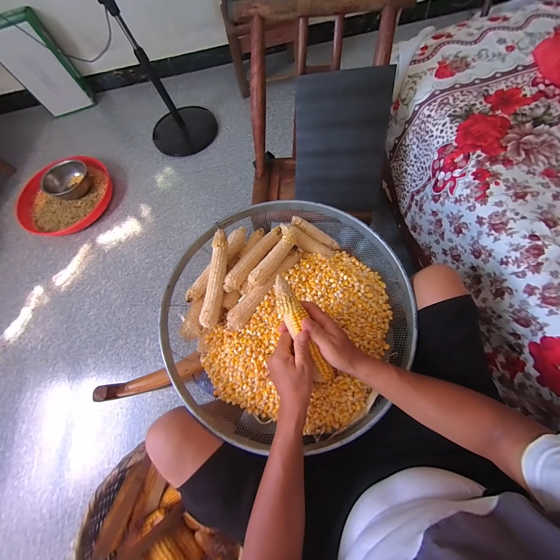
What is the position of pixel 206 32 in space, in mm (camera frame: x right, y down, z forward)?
(-414, -1388, 1333)

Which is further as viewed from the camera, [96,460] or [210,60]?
[210,60]

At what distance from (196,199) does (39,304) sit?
83.5cm

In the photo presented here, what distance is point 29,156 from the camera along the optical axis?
139.4cm

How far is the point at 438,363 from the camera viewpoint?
424mm

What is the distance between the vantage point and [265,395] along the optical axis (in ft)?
1.52

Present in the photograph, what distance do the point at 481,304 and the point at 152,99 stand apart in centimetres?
192.8

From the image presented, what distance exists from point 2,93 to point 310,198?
7.107 ft

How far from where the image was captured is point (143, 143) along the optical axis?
1.35 meters

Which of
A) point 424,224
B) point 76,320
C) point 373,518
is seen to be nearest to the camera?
point 373,518

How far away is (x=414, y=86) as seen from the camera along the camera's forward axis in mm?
630

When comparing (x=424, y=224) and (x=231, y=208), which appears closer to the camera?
(x=424, y=224)

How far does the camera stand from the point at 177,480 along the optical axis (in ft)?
1.22

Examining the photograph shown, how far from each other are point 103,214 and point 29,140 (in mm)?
805

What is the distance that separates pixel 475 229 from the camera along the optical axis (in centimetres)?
53.4

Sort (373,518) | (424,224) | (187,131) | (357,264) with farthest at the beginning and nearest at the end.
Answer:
(187,131)
(424,224)
(357,264)
(373,518)

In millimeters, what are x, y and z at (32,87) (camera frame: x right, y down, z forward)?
(-1404, -1094, 1353)

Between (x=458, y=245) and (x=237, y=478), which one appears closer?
(x=237, y=478)

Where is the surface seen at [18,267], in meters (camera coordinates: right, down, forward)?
(-1.241, -0.060, 1.130)

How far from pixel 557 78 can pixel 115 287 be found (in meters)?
1.53

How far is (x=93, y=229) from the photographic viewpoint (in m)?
1.17

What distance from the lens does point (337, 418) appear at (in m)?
0.43

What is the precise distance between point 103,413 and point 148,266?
1.939 ft
